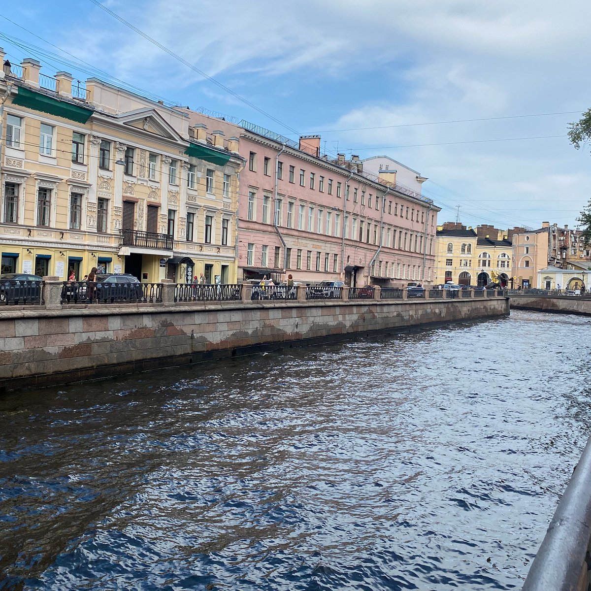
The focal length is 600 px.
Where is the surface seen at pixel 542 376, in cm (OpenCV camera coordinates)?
(810, 266, 1967)

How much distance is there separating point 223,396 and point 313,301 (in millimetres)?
12670

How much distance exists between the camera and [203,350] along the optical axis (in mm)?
19469

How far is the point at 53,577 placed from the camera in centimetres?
596

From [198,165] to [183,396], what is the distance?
21.9 meters

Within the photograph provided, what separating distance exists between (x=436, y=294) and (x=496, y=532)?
122 feet

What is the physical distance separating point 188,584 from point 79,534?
5.51 feet

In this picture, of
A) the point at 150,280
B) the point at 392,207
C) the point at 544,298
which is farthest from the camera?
the point at 544,298

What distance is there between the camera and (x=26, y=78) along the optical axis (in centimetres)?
2397

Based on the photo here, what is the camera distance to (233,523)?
24.4ft

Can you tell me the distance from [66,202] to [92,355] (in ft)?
41.7

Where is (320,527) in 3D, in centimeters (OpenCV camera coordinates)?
(32, 288, 746)

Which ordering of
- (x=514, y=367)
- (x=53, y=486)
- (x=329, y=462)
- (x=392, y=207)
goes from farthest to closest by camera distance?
(x=392, y=207) > (x=514, y=367) > (x=329, y=462) > (x=53, y=486)

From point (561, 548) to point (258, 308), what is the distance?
20.2 meters

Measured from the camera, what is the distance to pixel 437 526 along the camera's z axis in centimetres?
766

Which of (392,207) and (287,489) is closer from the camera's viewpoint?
(287,489)

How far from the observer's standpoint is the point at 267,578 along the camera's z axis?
6.23m

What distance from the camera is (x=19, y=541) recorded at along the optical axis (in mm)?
6574

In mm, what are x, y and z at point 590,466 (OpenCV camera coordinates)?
(1527, 886, 3107)

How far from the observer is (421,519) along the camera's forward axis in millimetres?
7836

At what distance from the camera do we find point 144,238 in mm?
29812

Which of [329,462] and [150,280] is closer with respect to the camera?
[329,462]
